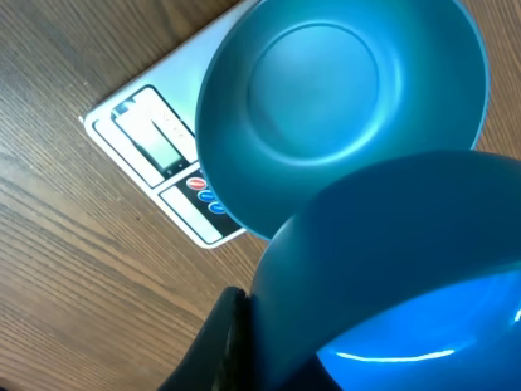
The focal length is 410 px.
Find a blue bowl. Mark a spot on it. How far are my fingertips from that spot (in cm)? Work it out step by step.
Where the fingertips would meet: pixel (253, 310), depth ≈ 9.5 cm
Blue bowl: pixel (345, 88), depth ≈ 28.3 cm
Forward = object depth − fingertip depth = 28.3 − 9.5 = 18.8 cm
Right of the fingertips ≈ 6.1 cm
Down from the fingertips ≈ -8.7 cm
Straight-line distance = √(forward² + right² + down²) = √(18.8² + 6.1² + (-8.7)²) = 21.6 cm
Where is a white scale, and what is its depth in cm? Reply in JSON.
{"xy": [140, 122], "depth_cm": 28.9}
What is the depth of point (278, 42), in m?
0.26
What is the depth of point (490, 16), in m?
0.32
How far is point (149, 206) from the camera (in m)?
0.34
